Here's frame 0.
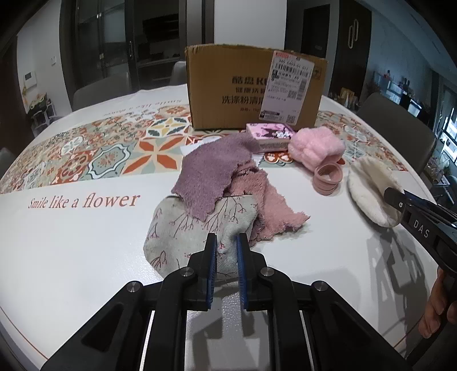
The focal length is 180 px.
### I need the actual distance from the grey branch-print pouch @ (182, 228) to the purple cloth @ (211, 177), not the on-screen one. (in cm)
Between the grey branch-print pouch @ (182, 228) and the purple cloth @ (211, 177), the distance is 5.9 centimetres.

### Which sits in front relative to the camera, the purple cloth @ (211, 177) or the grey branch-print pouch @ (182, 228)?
Of the grey branch-print pouch @ (182, 228) and the purple cloth @ (211, 177), the one nearer the lens is the grey branch-print pouch.

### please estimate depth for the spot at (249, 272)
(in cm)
Looking through the camera, the spot at (249, 272) is about 7.7 centimetres away.

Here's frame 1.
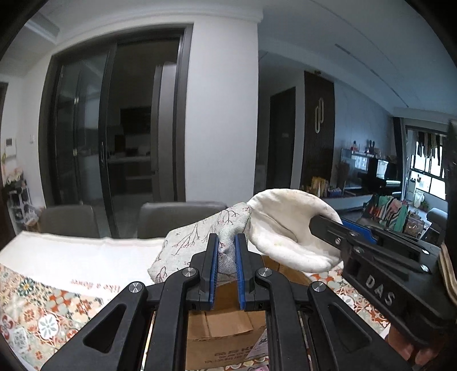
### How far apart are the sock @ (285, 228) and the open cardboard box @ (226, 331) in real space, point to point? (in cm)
As the crow flies, the sock @ (285, 228) to the open cardboard box @ (226, 331) is 27.8 centimetres.

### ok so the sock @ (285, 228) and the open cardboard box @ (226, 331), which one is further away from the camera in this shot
Checking the sock @ (285, 228) against the open cardboard box @ (226, 331), the farther from the camera turns out to be the open cardboard box.

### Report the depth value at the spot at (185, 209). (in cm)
Looking through the camera, the spot at (185, 209) is about 66.0 centimetres away.

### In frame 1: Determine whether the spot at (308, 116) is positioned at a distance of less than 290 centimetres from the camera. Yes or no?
yes

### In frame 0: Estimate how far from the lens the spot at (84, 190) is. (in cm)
The distance from the camera to the spot at (84, 190) comes out to 19.2 centimetres.

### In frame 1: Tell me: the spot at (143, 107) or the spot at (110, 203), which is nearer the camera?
When the spot at (143, 107) and the spot at (110, 203) are compared by distance to the camera, the closer is the spot at (110, 203).

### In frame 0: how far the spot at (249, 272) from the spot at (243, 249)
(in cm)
The Euclidean distance from the spot at (249, 272) to the spot at (243, 249) measures 2.0 centimetres.

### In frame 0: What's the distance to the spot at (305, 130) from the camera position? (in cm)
The distance from the camera to the spot at (305, 130) comes out to 20.3 centimetres.

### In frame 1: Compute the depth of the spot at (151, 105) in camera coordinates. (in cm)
Judging by eye, the spot at (151, 105) is 136.2 centimetres from the camera.

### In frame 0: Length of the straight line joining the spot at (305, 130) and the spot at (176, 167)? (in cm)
The Euclidean distance from the spot at (305, 130) to the spot at (176, 167) measures 17.7 centimetres.

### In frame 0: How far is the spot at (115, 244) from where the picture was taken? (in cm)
The camera sees the spot at (115, 244) at a depth of 14.2 centimetres.

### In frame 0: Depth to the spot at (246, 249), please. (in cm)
Judging by eye, the spot at (246, 249) is 9.6 centimetres from the camera.

